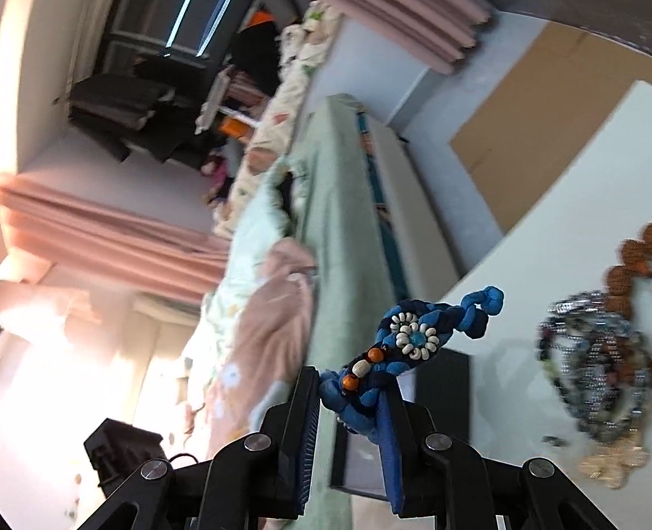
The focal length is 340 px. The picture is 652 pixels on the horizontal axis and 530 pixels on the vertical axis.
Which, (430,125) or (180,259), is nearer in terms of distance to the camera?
(430,125)

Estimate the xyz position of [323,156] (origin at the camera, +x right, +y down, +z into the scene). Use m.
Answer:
(-0.009, -0.328, 1.002)

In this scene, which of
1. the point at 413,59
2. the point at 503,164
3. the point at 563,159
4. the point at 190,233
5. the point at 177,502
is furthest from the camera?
the point at 190,233

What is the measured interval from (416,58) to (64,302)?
9.338ft

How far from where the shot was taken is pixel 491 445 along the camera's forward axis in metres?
0.188

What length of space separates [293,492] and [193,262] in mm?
2232

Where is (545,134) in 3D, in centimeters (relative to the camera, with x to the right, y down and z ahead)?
(60.0, -37.9, 75.7)

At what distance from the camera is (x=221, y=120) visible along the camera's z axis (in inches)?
69.46

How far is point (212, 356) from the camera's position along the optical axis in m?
1.307

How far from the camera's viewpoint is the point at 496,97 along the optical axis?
39.53 inches

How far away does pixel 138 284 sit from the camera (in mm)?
2267

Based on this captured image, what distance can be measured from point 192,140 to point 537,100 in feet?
6.648

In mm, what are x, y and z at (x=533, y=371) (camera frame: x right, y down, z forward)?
(134, 67, 183)

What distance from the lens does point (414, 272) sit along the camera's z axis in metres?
0.685

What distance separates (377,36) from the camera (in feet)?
4.317

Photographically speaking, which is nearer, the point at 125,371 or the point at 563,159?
the point at 563,159

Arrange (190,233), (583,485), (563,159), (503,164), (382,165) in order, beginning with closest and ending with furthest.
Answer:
1. (583,485)
2. (563,159)
3. (503,164)
4. (382,165)
5. (190,233)

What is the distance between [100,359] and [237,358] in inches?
84.76

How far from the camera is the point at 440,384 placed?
8.19 inches

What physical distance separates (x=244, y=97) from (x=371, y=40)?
3.859 ft

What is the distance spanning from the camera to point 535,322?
0.197 metres

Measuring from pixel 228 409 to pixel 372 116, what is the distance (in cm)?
149.2

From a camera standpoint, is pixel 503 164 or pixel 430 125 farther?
pixel 430 125
